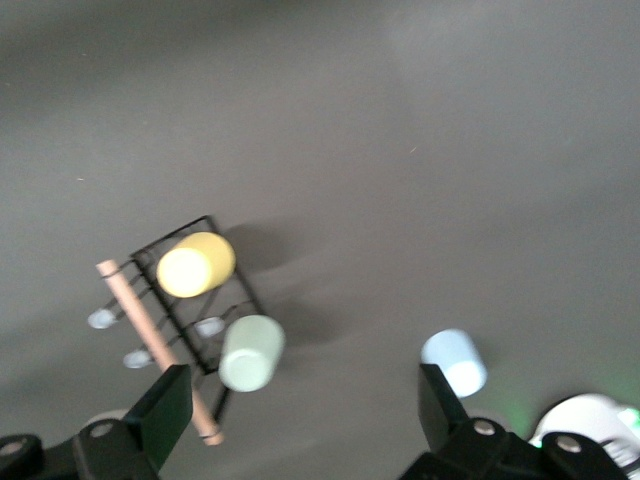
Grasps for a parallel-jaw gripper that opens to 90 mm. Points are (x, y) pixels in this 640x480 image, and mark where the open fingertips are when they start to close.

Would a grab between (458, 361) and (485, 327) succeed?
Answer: No

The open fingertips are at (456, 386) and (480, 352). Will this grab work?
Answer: Yes

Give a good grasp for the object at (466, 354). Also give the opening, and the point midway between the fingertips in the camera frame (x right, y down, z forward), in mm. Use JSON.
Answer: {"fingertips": [[442, 373], [481, 350]], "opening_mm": 68, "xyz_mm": [209, 181, 580]}

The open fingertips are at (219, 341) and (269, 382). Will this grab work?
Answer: Yes

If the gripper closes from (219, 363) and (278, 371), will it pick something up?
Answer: Yes

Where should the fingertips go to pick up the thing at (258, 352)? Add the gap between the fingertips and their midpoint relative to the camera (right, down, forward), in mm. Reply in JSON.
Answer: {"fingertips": [[217, 347], [282, 364]], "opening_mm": 85, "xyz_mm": [-91, 143, 485]}

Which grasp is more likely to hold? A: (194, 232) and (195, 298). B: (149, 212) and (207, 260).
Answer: A

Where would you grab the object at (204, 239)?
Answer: [[167, 242], [222, 290]]

